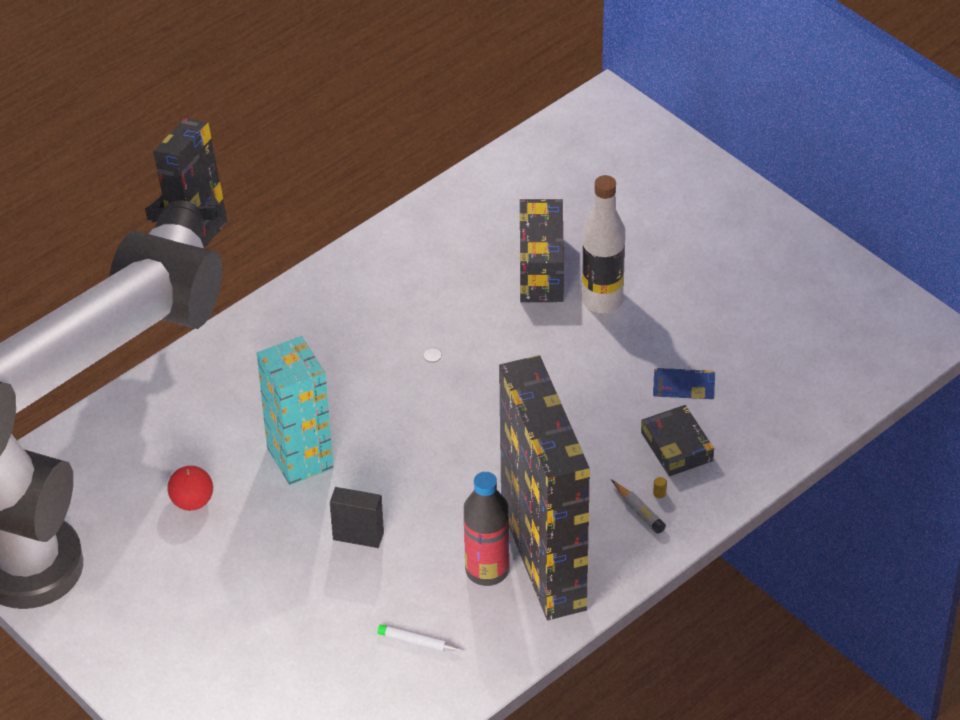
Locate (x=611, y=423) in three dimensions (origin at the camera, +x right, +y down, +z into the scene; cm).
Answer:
(18.3, 8.8, 385.2)

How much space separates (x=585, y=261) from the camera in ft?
12.926

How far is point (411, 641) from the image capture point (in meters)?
3.591

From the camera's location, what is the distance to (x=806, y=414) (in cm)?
385.8

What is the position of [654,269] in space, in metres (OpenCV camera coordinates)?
(0.255, -0.132, 4.054)

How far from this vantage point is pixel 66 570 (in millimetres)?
3645

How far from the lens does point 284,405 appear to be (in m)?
3.665

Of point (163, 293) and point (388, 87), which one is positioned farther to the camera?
point (388, 87)

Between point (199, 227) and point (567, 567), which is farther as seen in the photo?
point (199, 227)

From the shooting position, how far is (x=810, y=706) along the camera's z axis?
15.298 feet

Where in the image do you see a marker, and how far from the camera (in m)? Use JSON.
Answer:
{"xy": [415, 638], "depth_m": 3.589}

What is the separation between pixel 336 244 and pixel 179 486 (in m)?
0.545

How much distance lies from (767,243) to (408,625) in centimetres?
86.8

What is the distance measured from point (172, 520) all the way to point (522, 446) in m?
0.534

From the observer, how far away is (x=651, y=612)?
4.802 meters

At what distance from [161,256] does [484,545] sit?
0.582 m

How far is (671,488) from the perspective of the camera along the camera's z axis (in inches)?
148.44

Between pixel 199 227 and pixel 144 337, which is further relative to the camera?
pixel 144 337
